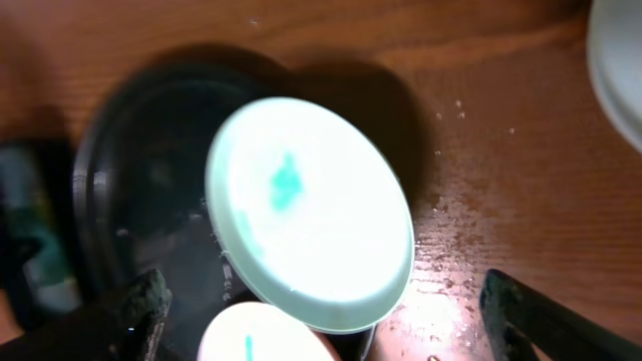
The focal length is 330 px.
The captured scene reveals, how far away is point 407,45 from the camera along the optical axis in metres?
0.222

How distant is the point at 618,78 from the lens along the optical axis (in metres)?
0.179

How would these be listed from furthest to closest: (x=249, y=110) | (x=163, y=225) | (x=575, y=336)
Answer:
1. (x=163, y=225)
2. (x=249, y=110)
3. (x=575, y=336)

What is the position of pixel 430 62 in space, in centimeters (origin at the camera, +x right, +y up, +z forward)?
(7.6, 7.9, 21.9)

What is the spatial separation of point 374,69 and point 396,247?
0.131 metres

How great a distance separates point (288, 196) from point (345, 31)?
0.442 feet

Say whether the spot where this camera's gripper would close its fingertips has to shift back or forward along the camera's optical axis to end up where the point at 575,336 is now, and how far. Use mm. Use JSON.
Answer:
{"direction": "back", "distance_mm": 26}

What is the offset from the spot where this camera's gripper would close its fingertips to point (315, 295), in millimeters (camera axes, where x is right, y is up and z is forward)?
(-2, -68, 194)

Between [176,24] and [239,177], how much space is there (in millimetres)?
151

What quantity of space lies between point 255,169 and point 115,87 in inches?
7.51

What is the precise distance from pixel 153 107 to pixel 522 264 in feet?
1.121

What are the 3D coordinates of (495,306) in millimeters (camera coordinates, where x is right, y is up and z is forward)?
(51, -37, 93)

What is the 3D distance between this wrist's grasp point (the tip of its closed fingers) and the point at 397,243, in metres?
0.158

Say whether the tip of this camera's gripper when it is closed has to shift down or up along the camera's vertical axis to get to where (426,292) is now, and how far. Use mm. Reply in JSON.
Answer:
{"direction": "down", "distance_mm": 55}

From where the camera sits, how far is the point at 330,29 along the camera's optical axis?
24.0cm

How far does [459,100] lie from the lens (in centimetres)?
21.8

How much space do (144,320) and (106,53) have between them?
13.78 inches

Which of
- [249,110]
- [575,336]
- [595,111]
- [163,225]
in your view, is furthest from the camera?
[163,225]

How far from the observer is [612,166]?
0.637 ft

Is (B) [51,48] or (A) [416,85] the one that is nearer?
(A) [416,85]

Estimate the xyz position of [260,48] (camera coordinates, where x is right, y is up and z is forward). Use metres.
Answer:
(-0.047, 0.107, 0.265)

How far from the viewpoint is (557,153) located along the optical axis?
204 millimetres

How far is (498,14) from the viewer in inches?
7.84

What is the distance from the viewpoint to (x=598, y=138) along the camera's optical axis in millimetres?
194

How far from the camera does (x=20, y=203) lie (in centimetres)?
40.9

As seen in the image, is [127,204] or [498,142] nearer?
[498,142]
